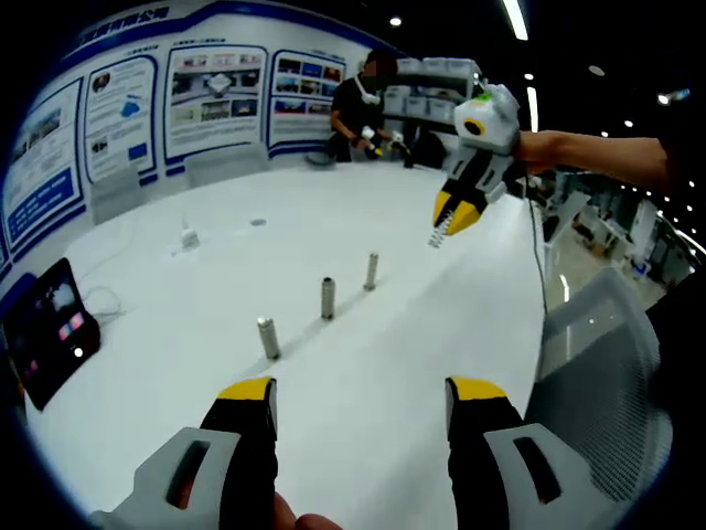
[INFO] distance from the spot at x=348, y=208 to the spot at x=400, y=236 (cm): 19.7
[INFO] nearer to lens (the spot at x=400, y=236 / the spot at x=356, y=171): spot at x=400, y=236
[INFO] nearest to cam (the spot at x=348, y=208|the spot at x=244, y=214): spot at x=244, y=214
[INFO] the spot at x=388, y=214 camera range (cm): 60.9
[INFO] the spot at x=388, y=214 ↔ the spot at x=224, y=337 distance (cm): 49.9
